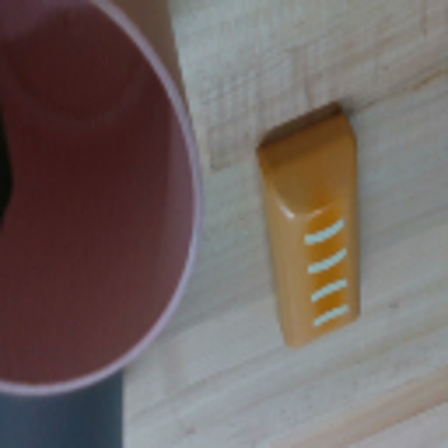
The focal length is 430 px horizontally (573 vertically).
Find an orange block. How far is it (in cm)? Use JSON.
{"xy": [320, 229], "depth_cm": 20.6}
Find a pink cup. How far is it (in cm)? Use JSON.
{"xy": [89, 194], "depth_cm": 14.5}
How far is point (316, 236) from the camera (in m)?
0.207
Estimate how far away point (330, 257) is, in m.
0.215
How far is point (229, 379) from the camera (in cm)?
28.1
